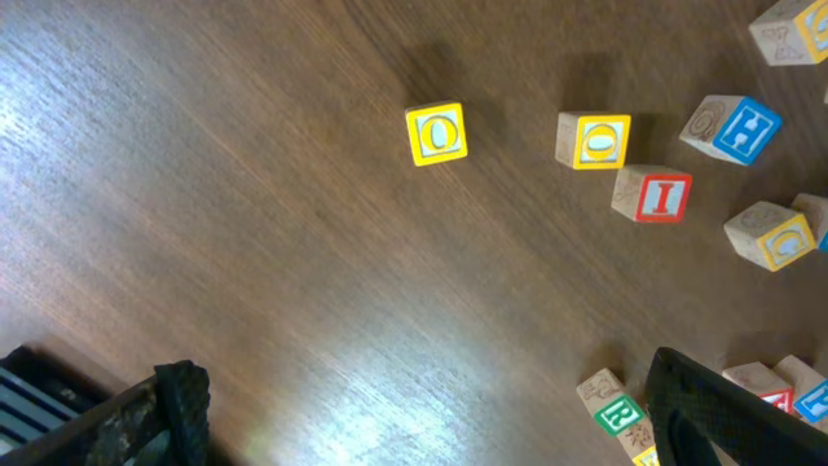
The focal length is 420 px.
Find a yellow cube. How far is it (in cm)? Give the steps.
Pixel: (435, 121)
Edges: (432, 105), (442, 160)
Apparent size = √((442 - 432)² + (160 - 105)²) = 56 px
Physical size ≈ 3.0 cm
Distance = focal length × physical size / apparent size = 420 × 3.0 / 56 = 22.5 cm
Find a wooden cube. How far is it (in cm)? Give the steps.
Pixel: (769, 232)
Edges: (753, 206), (788, 264)
Apparent size = √((788 - 753)² + (264 - 206)²) = 68 px
Physical size ≈ 4.2 cm
Distance = focal length × physical size / apparent size = 420 × 4.2 / 68 = 25.9 cm
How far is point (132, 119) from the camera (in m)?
0.253
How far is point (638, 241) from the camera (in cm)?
29.4
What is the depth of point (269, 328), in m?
0.307
